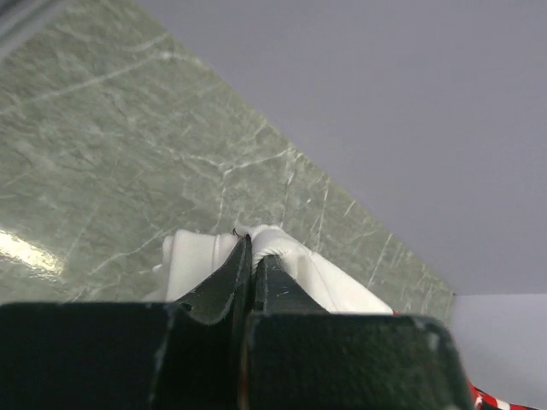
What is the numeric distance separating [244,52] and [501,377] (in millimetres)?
936

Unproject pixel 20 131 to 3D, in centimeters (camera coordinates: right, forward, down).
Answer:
(-30.6, 40.1, -9.1)

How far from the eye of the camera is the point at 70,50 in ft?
1.50

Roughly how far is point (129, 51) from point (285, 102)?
27.1 cm

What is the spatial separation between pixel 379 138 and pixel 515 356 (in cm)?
65.9

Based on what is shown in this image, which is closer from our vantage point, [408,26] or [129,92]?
[408,26]

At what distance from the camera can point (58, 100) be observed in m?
0.43

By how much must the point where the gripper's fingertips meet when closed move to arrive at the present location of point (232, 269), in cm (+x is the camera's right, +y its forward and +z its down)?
(-0.6, -4.4, 0.2)

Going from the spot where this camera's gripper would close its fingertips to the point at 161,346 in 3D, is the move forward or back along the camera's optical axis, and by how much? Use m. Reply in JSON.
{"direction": "back", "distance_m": 0.115}

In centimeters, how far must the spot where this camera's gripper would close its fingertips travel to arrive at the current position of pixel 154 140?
41.2

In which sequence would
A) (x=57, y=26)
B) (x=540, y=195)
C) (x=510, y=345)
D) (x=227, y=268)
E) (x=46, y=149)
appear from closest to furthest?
(x=227, y=268)
(x=46, y=149)
(x=57, y=26)
(x=540, y=195)
(x=510, y=345)

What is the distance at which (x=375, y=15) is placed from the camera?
0.44 metres

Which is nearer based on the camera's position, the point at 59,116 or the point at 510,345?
the point at 59,116

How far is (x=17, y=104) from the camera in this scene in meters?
0.41

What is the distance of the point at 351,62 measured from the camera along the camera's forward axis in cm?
51.0

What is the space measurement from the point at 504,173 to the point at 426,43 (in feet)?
0.94

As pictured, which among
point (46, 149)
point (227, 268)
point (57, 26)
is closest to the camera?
point (227, 268)

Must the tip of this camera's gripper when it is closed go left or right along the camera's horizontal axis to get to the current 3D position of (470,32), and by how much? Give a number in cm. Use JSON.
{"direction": "right", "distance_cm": 25.9}

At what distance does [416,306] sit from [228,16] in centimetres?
77.0

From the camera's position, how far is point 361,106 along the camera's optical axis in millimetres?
568

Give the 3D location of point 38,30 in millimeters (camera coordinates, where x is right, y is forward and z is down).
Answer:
(-309, 439, -235)

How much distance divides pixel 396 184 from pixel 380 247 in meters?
0.18

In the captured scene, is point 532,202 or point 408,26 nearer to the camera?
point 408,26

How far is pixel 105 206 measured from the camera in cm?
44.2

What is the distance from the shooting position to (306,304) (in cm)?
7.9

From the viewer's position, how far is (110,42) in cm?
49.6

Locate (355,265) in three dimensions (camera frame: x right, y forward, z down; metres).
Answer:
(0.180, 0.727, 0.126)
